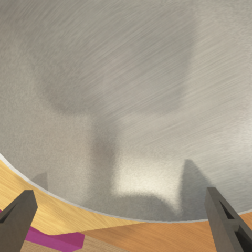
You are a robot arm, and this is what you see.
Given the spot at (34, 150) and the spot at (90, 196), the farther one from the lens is the spot at (90, 196).
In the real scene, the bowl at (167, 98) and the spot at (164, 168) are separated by 0.06 m, point to point.
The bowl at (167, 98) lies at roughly 0.13 m from the camera.
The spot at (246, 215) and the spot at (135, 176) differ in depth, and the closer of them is the spot at (135, 176).
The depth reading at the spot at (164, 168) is 0.16 m.
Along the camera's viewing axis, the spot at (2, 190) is 0.24 m out.
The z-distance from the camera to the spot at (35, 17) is 0.09 m.
